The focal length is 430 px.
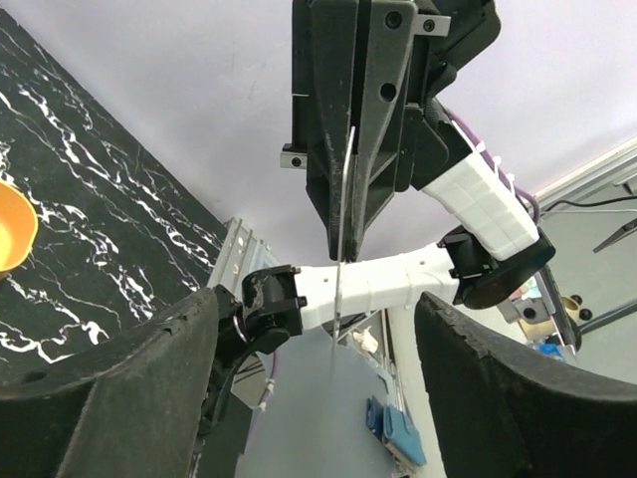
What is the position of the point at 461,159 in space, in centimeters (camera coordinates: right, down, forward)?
(12.1, -6.7, 36.4)

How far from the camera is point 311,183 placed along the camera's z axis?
0.251 meters

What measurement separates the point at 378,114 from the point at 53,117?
20.60 inches

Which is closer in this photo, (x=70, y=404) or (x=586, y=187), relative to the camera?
(x=70, y=404)

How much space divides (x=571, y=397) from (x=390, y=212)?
2.416ft

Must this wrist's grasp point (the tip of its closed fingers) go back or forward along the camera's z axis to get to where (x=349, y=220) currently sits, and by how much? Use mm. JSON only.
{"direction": "forward", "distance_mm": 43}

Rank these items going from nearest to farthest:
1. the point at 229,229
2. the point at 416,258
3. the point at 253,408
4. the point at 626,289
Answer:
1. the point at 416,258
2. the point at 253,408
3. the point at 229,229
4. the point at 626,289

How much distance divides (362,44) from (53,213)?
423 millimetres

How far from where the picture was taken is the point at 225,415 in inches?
20.63

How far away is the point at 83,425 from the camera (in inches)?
2.55

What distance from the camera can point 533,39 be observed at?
618 mm

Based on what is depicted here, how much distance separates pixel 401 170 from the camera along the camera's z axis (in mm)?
250

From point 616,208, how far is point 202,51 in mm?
701

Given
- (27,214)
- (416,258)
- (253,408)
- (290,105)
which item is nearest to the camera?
(27,214)

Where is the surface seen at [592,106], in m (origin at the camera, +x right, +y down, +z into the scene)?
(0.430, -0.208, 0.667)

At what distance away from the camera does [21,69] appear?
552mm

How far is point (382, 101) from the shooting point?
199 millimetres

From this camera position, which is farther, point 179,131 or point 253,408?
point 179,131

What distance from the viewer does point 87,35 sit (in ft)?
2.069

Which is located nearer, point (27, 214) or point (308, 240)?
point (27, 214)

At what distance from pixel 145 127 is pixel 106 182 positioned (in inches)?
6.47

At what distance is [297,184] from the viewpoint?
2.491 ft

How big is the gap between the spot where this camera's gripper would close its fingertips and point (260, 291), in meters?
0.367

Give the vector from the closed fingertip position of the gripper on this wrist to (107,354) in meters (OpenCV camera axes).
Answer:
(-0.041, 0.004, -0.062)

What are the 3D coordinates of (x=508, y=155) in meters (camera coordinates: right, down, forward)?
(0.318, -0.139, 0.718)

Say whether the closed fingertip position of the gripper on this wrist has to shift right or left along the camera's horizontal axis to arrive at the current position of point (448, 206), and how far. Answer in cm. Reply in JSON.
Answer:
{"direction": "right", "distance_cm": 12.9}

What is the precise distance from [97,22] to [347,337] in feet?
2.377
